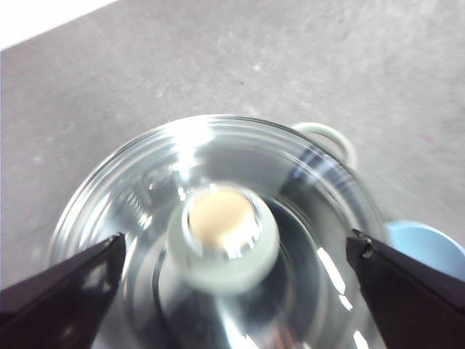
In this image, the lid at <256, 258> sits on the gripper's right.
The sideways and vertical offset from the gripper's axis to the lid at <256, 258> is 1 cm right and 5 cm down.
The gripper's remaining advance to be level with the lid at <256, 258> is 6 cm.
